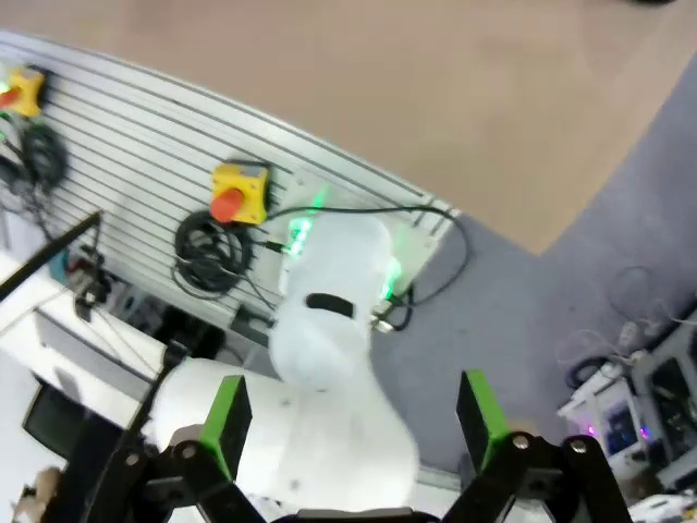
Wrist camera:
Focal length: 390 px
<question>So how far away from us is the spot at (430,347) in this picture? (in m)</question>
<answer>1.81</answer>
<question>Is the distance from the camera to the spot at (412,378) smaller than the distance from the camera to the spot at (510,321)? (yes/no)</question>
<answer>no</answer>
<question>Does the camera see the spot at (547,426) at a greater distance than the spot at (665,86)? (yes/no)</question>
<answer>yes</answer>
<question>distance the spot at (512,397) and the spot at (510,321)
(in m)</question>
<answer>0.60</answer>
